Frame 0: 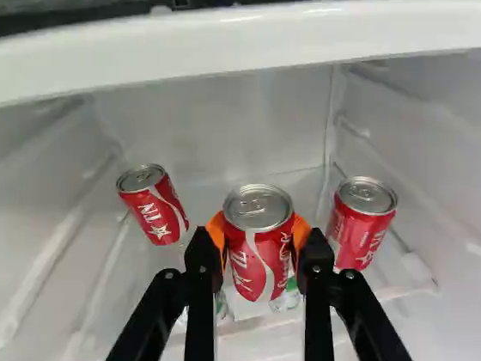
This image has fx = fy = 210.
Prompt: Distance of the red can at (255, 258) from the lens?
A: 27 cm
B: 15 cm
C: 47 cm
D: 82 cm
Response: B: 15 cm

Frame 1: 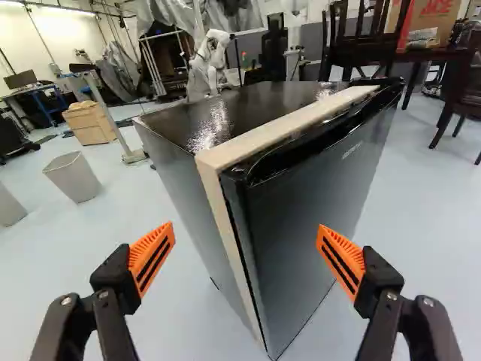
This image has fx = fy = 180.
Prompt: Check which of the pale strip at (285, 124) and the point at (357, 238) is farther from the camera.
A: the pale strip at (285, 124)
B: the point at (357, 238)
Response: B: the point at (357, 238)

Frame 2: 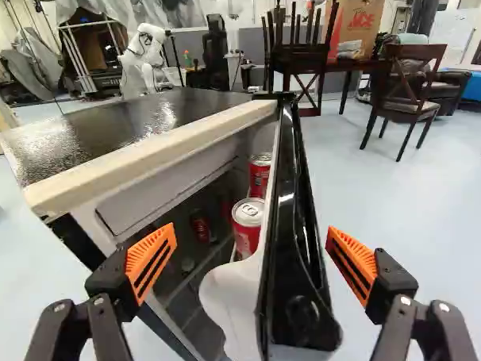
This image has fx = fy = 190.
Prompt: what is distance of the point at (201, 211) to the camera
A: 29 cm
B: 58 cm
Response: B: 58 cm

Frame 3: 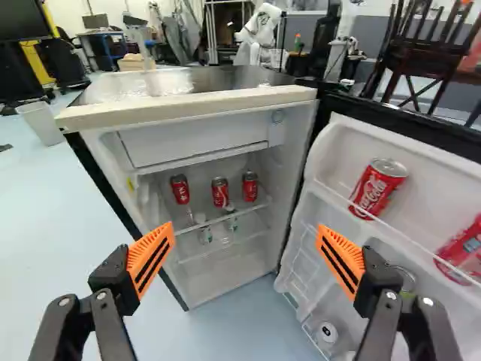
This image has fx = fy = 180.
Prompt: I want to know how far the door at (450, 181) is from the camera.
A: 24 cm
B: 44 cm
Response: A: 24 cm

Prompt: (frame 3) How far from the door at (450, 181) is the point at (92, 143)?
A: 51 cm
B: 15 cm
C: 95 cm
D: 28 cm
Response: A: 51 cm

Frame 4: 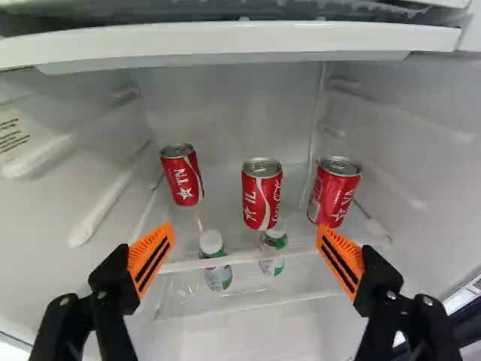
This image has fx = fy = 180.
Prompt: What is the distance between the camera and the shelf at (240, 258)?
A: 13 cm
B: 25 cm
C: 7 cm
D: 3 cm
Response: B: 25 cm

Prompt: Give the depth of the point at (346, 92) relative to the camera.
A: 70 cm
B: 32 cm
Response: B: 32 cm

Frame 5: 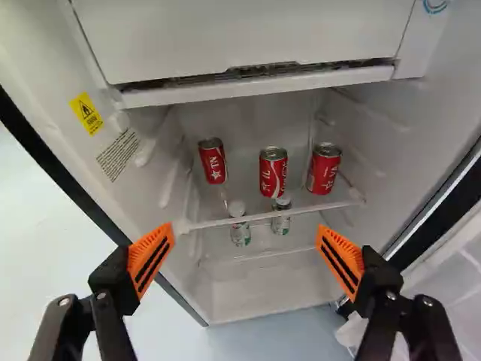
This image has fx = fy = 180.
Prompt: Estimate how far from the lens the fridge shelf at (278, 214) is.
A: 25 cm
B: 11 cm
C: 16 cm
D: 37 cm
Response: D: 37 cm

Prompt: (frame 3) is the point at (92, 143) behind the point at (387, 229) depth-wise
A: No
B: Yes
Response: A: No

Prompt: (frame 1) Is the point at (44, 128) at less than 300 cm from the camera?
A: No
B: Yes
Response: A: No

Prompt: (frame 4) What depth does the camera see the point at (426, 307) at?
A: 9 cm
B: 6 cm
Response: A: 9 cm

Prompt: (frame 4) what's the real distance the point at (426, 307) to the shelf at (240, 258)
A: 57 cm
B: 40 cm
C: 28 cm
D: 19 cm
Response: D: 19 cm

